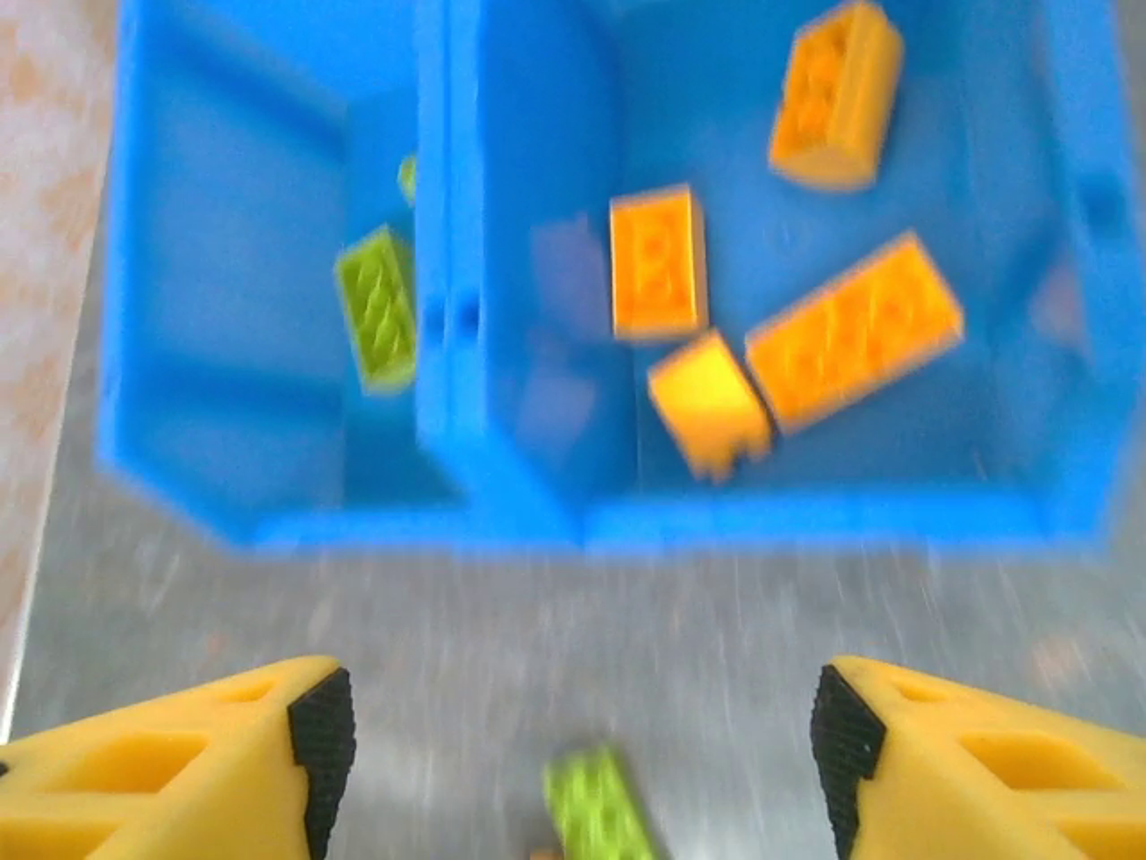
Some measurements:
Consider the lime green brick at (376,269). Is the orange brick at (658,228) to its right or its left in the image? right
If the robot picked up the lime green brick at (376,269), would it need to carry it left or right to reach the bright blue rectangular plastic bin at (563,106)? right
The lime green brick at (376,269) remains still. In the picture, must the bright blue rectangular plastic bin at (563,106) travel down or up to get to it? down
Does the orange brick at (658,228) have a width above 80 mm? No
